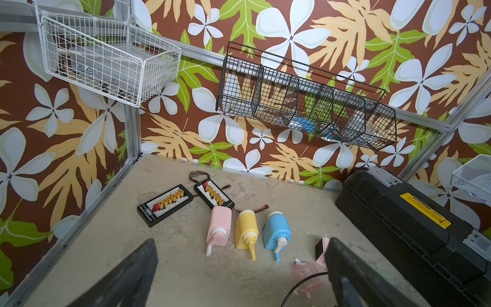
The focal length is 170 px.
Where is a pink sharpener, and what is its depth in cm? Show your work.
Location: (220, 219)
Edge pixels: (208, 229), (229, 233)
Apparent span = √((229 − 208)² + (233 − 229)²) = 21 px
True span ≈ 5.3 cm
Depth = focal length × true span ÷ apparent span = 170 × 5.3 ÷ 21 = 42.9 cm
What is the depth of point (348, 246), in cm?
57.7
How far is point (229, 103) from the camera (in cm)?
61.7
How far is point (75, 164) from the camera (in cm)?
42.3
